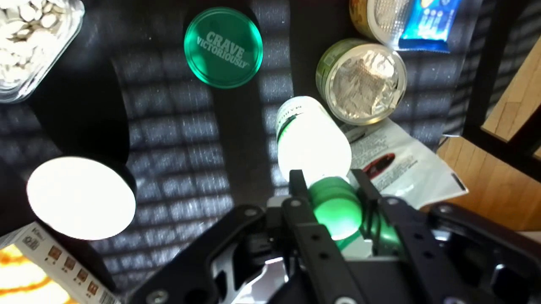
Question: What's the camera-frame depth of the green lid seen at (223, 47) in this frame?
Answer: The green lid seen at (223, 47) appears at a camera distance of 13.8 in.

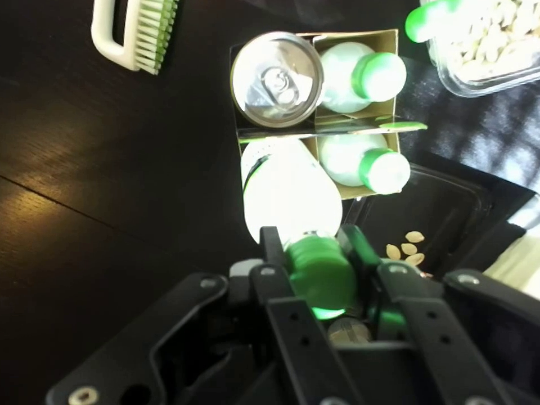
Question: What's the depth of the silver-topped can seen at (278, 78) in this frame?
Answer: The silver-topped can seen at (278, 78) appears at a camera distance of 9.6 in.

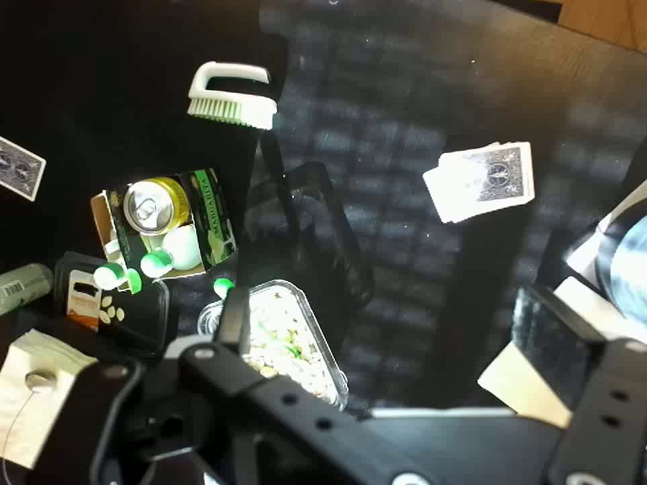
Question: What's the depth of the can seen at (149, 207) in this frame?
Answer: The can seen at (149, 207) appears at a camera distance of 19.2 in.

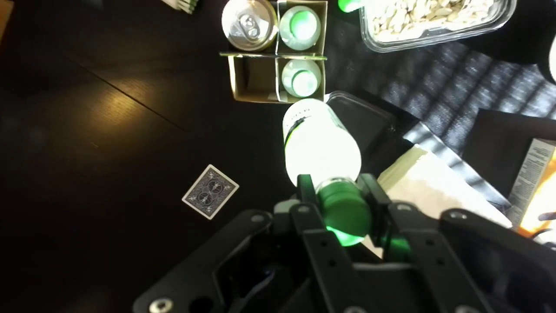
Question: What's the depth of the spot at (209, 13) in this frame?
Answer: The spot at (209, 13) appears at a camera distance of 18.2 in.

